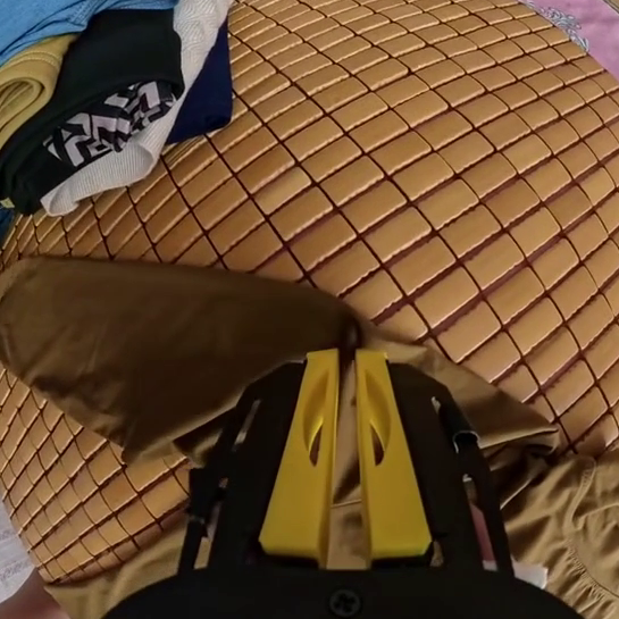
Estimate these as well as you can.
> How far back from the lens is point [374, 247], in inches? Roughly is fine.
~7in
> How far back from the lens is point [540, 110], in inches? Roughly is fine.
~7in
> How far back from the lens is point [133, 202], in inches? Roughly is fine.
~9in
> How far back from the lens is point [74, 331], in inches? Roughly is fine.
~9in
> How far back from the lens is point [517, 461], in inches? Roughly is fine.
~6in
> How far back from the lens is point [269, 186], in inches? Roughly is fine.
~8in
